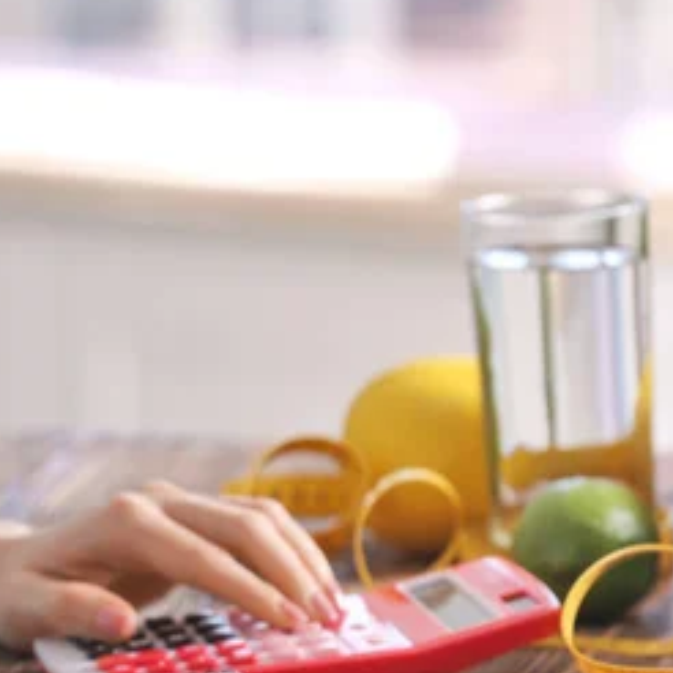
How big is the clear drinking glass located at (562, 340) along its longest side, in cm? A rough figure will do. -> 12
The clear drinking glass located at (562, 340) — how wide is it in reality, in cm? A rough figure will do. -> 6
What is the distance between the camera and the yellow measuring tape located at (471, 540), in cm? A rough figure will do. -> 127
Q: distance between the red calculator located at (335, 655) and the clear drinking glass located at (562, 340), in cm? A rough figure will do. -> 19
